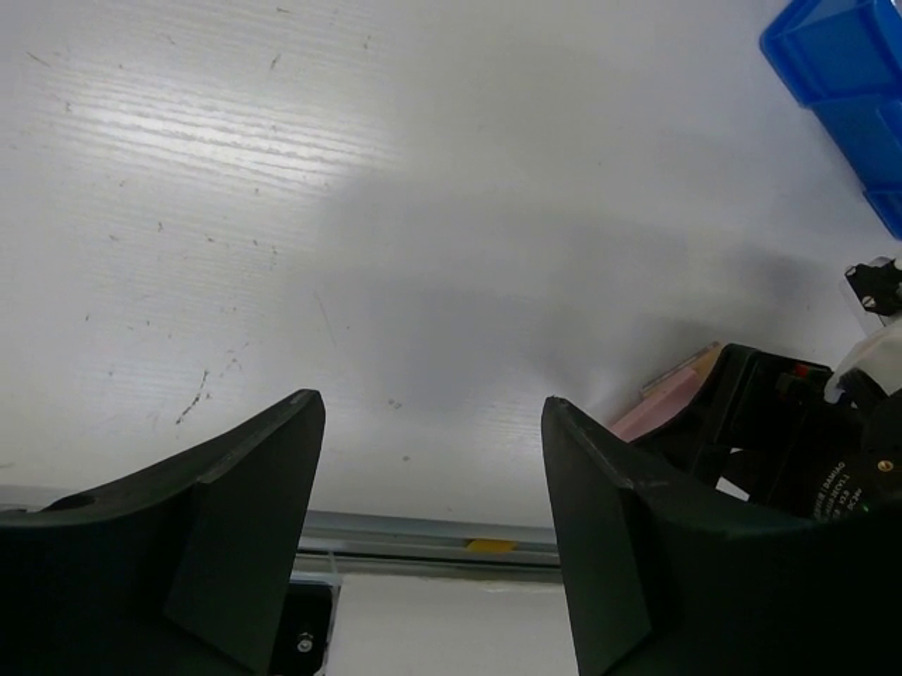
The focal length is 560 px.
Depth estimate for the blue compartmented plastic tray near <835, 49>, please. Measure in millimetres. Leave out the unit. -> 300
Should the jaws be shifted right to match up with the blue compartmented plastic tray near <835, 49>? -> Yes.
